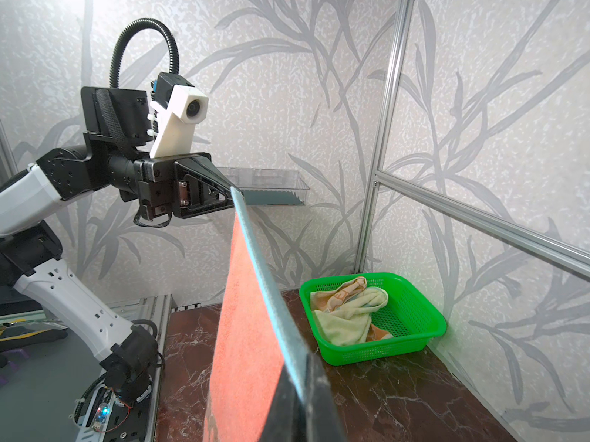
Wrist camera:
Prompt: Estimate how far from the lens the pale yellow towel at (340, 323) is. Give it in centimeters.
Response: ~68.3 cm

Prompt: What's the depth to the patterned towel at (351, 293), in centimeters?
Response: ~77.9 cm

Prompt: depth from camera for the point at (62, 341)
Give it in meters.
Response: ~0.664 m

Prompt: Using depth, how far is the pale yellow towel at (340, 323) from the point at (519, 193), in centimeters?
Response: ~50.0 cm

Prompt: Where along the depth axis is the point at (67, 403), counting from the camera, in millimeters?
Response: ~532 mm

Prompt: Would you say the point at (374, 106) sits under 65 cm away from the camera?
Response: No

